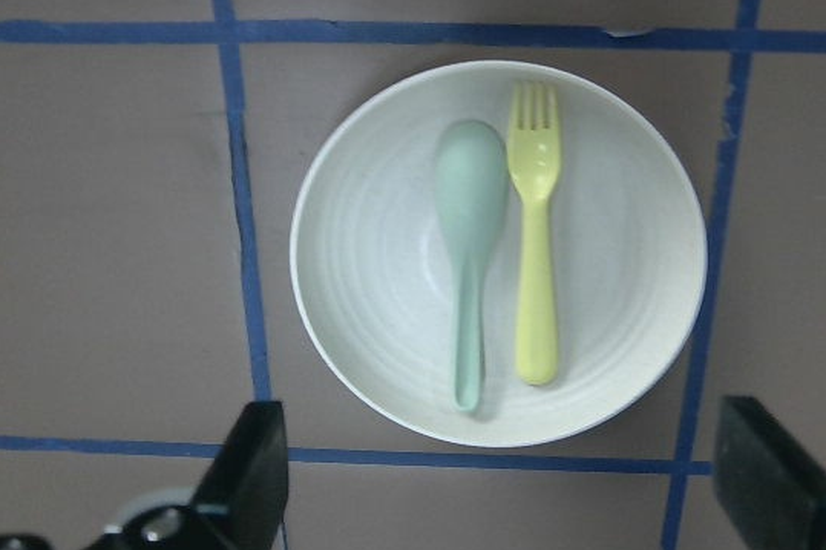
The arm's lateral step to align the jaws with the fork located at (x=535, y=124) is 25 millimetres to the right.
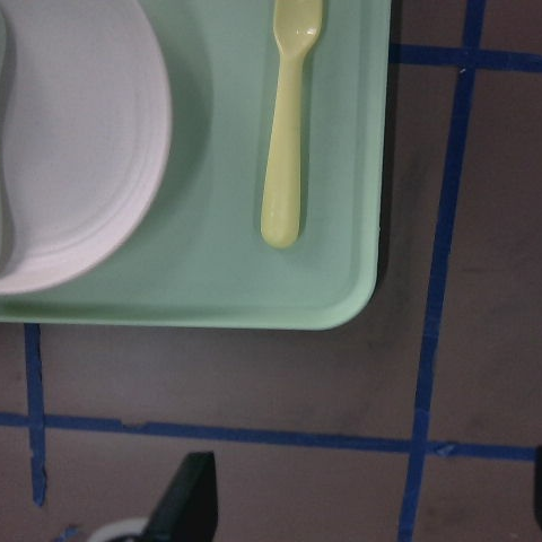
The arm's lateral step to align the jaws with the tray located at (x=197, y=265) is 92 millimetres to the left.
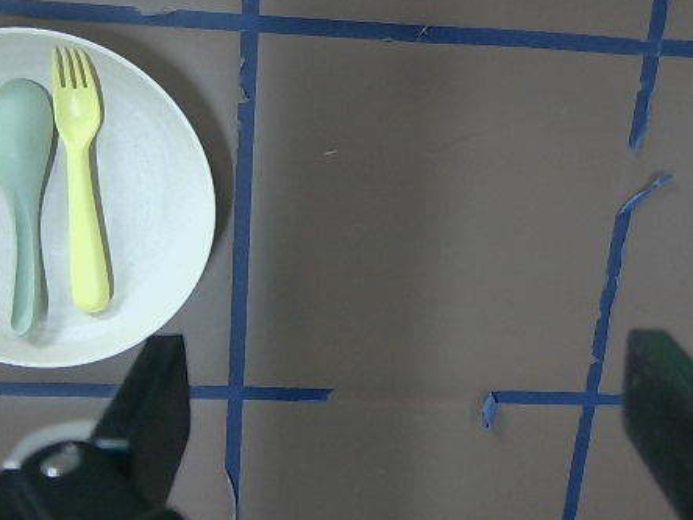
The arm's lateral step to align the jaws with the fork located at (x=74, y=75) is 172 millimetres to the left.
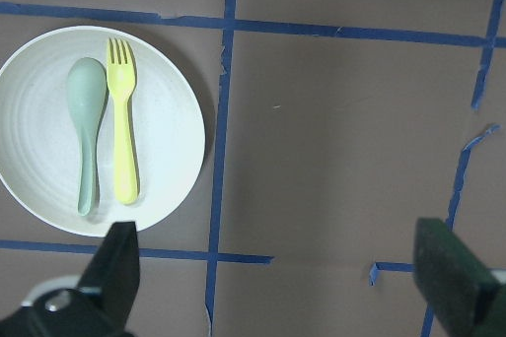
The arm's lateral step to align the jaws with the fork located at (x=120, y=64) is 126 millimetres to the left.
